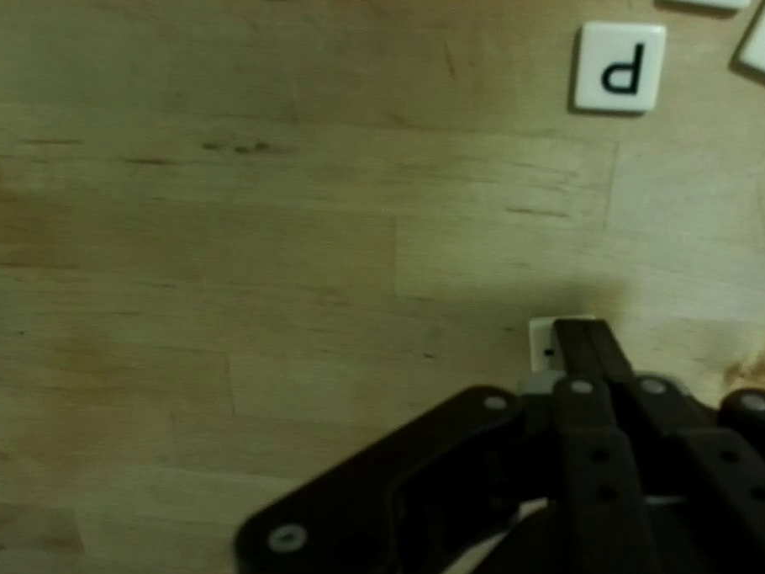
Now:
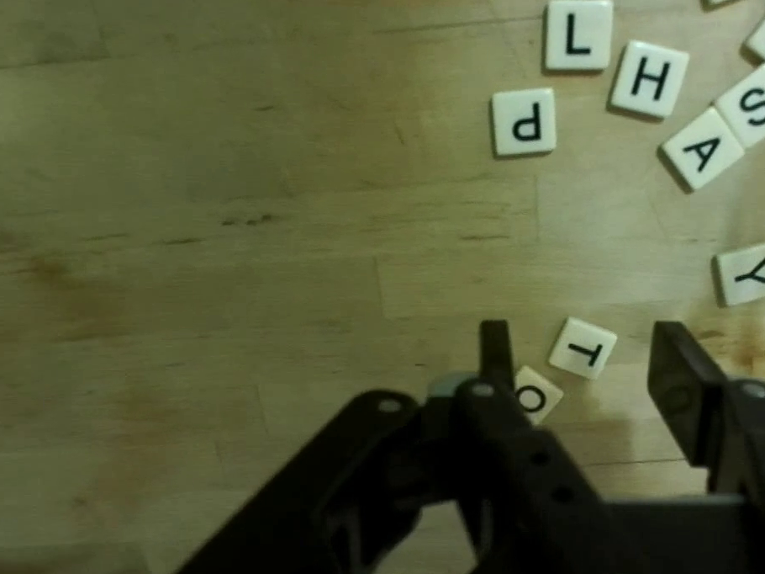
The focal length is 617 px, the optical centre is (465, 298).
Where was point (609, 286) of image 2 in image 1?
[684, 296]
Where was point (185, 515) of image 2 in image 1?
[127, 487]
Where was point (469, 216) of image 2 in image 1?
[523, 183]
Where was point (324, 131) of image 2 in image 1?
[349, 42]
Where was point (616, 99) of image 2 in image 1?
[748, 55]
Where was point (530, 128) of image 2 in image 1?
[626, 77]
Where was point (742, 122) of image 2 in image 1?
out of view
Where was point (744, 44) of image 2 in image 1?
out of view
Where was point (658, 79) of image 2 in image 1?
out of view
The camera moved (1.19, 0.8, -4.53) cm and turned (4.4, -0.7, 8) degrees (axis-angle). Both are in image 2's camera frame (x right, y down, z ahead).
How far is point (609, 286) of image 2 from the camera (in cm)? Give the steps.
In image 1: (684, 296)
Lens distortion: small
Without the rotation = (684, 296) rotated by (-4.4, 0.7, -8) degrees = (694, 312)
Parallax in x = 694 - 609 = 85 px
Pixels from centre = 694 - 465 = 229 px
Depth = (focal length * move right - pixels from centre * move ahead) / parallax = (617 * 1.19 - 229 * (-4.53)) / 85 = (734.23 - (-1037.37)) / 85 = 1771.6 / 85 = 20.8 cm
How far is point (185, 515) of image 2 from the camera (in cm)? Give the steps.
In image 1: (127, 487)
Lens distortion: small
Without the rotation = (127, 487) rotated by (-4.4, 0.7, -8) degrees = (160, 585)
Parallax in y = 585 - 515 = 70 px
Pixels from centre = 585 - 298 = 287 px
Depth = (focal length * move down - pixels from centre * move ahead) / parallax = (617 * 0.8 - 287 * (-4.53)) / 70 = (493.6 - (-1300.11)) / 70 = 1793.71 / 70 = 25.6 cm
